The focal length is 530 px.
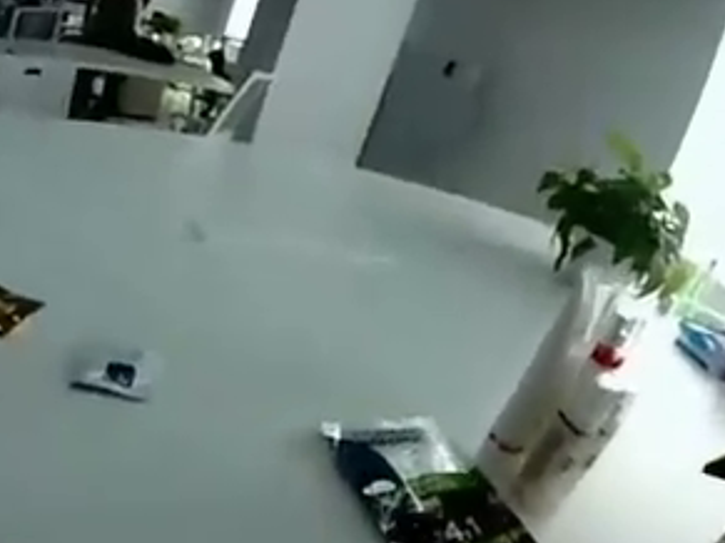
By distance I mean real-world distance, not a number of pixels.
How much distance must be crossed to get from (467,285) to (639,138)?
228.1 cm

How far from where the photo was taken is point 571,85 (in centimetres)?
283.3

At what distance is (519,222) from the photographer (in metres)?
1.635

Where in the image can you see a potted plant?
(619, 217)

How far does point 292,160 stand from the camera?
124.0 centimetres

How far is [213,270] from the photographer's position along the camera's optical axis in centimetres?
55.8

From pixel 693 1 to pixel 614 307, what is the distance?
115.44 inches

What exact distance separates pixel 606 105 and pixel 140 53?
2.710 metres

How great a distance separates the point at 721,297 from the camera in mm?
2134

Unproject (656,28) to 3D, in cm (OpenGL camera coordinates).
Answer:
(164.4, 141.4, -240.1)

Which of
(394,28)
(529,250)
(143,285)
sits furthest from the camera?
(394,28)

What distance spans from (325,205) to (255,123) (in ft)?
7.076

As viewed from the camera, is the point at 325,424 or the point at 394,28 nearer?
the point at 325,424

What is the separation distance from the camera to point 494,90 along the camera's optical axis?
3.262 m

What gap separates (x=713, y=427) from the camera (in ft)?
2.375

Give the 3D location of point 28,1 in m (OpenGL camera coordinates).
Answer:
(-2.636, 2.381, -3.314)

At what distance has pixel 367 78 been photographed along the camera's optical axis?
3.100m

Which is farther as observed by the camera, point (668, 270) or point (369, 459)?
point (668, 270)
